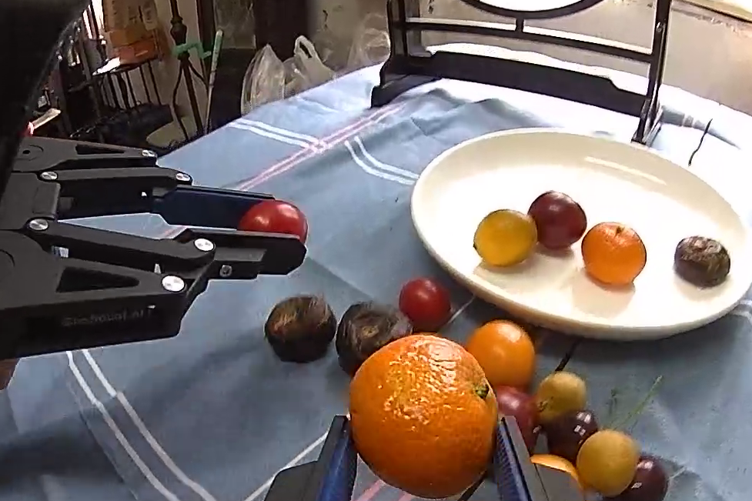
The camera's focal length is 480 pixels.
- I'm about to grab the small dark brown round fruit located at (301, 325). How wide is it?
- 4.1 centimetres
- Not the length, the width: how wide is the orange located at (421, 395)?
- 3.7 centimetres
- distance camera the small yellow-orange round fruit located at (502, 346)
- 22.7 centimetres
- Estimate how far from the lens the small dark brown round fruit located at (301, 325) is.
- 26.0 centimetres
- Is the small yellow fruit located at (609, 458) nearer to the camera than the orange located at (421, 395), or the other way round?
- the orange
